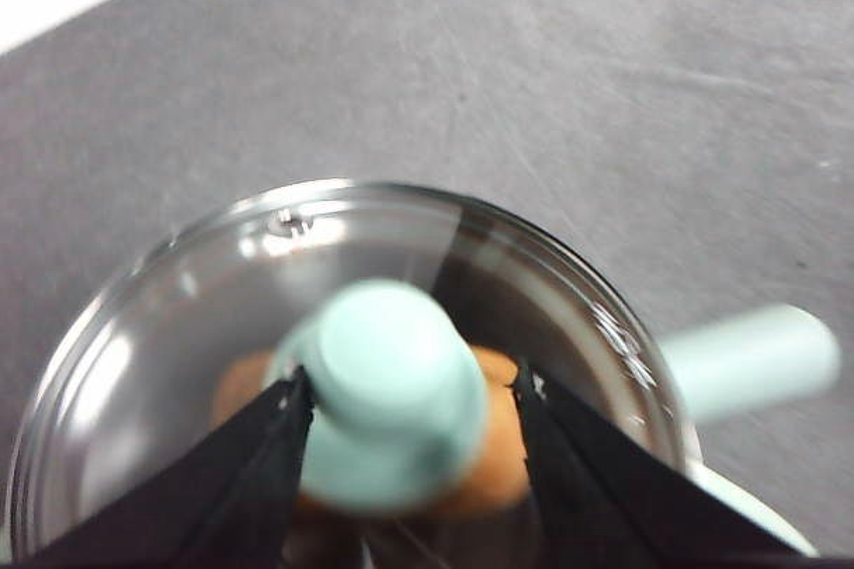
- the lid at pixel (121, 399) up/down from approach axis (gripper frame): down: 30 mm
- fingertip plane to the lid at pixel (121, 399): 38 mm
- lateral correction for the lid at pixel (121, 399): left
